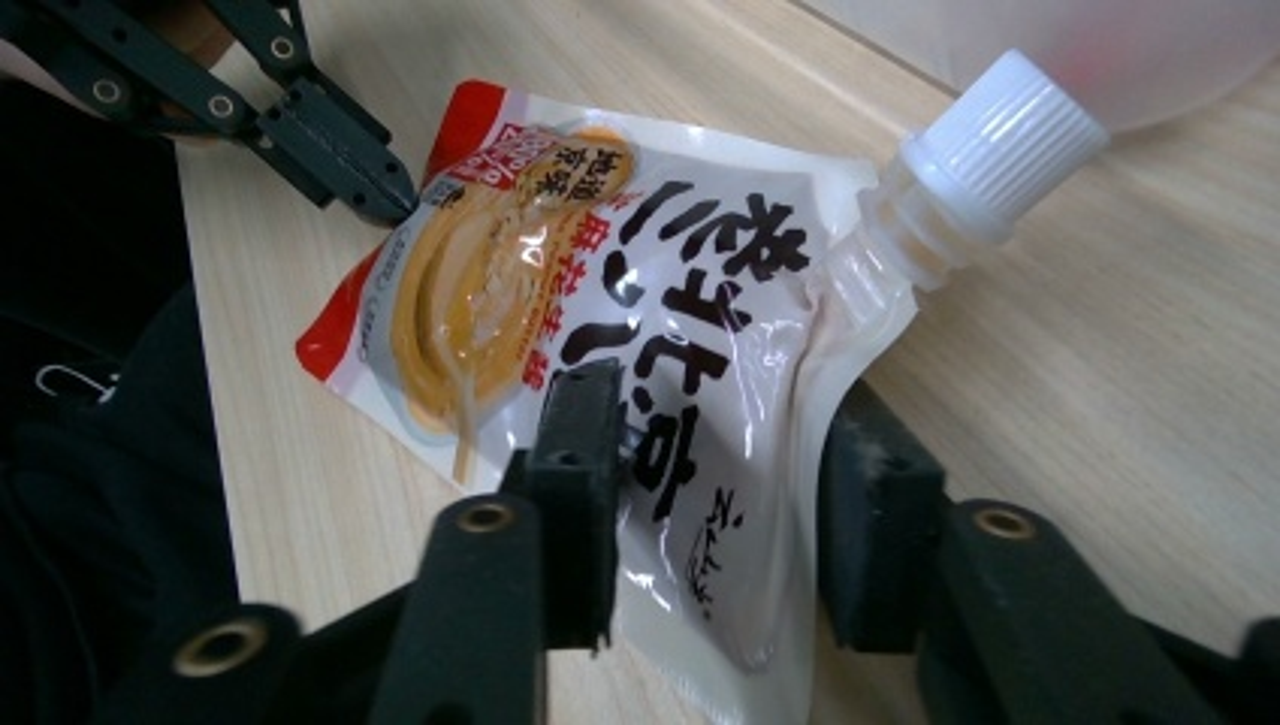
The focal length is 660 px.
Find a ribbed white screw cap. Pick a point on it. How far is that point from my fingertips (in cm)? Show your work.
Where the fingertips would meet: pixel (691, 400), depth ≈ 11.2 cm
Ribbed white screw cap: pixel (1009, 140), depth ≈ 8.1 cm
Forward = object depth - fingertip depth = 8.1 - 11.2 = -3.1 cm
Right of the fingertips ≈ 3.7 cm
Down from the fingertips ≈ -3.4 cm
Straight-line distance = sqrt(forward^2 + right^2 + down^2) = sqrt((-3.1)^2 + 3.7^2 + (-3.4)^2) = 5.9 cm
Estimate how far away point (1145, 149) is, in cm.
10.5
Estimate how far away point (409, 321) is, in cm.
14.9
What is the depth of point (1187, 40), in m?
0.09
